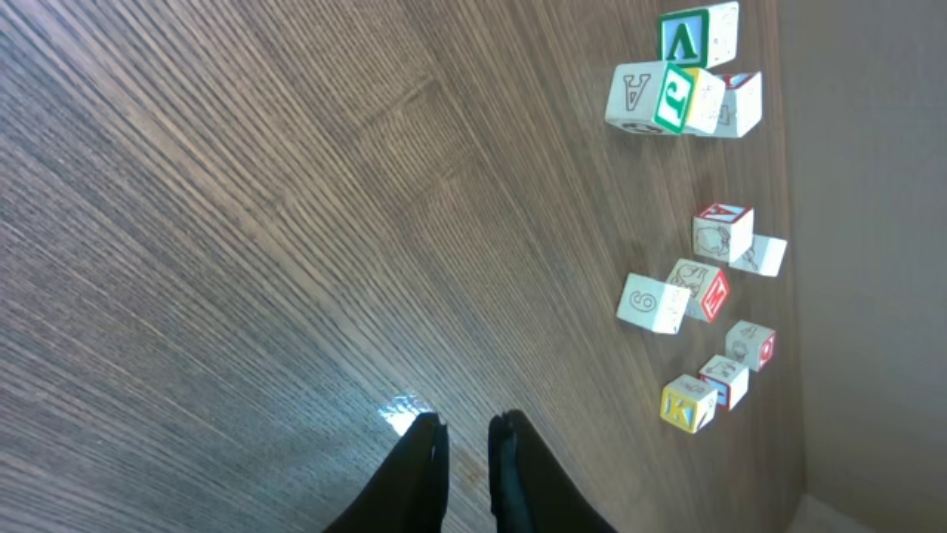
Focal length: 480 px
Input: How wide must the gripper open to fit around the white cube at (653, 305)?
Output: 3.7 centimeters
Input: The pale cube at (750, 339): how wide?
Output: 4.3 centimeters
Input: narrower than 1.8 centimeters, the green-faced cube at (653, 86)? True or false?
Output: false
